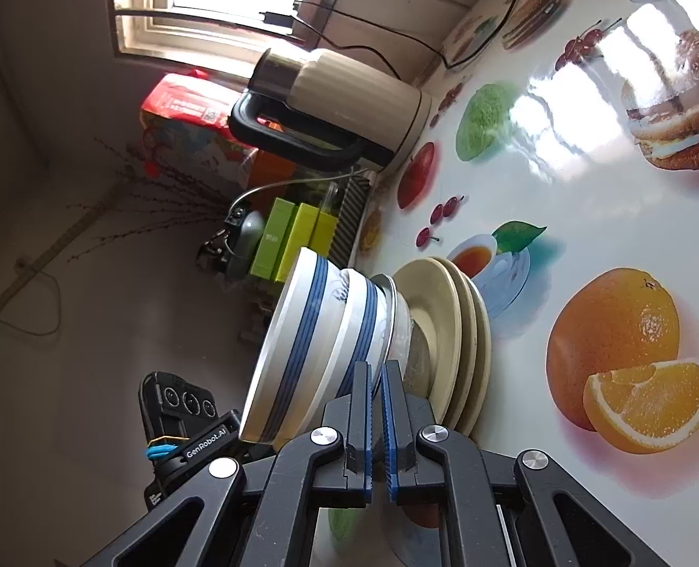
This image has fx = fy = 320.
<question>From this vantage point, how far off is the cream plates at <453, 329>? No need to be exact. Answer in a sentence.</question>
<answer>The range from the camera to the cream plates at <453, 329> is 15 centimeters.</answer>
<question>Please estimate how far the dish at <391, 313> lies from the cream plates at <453, 329>. No need to be exact. Answer in a sentence.</question>
<answer>The distance of the dish at <391, 313> from the cream plates at <453, 329> is about 3 centimeters.</answer>
<question>What's the depth of the spot at <145, 276> in this frame? No need to be exact. Answer in a sentence.</question>
<answer>The distance between the lens and the spot at <145, 276> is 103 centimeters.</answer>
<question>Give me the depth of the spot at <391, 194>. No need to be exact. Answer in a sentence.</question>
<answer>The range from the camera to the spot at <391, 194> is 41 centimeters.</answer>
<question>Distance of the spot at <201, 101> relative to the bowls at <315, 345>? No need to be exact. Answer in a sentence.</question>
<answer>The real-world distance between the bowls at <315, 345> and the spot at <201, 101> is approximately 69 centimeters.</answer>
<question>what's the real distance the spot at <408, 562> to the spot at <145, 276>
No need to be exact. Answer in a sentence.</question>
<answer>Going straight from the spot at <408, 562> to the spot at <145, 276> covers 121 centimeters.</answer>
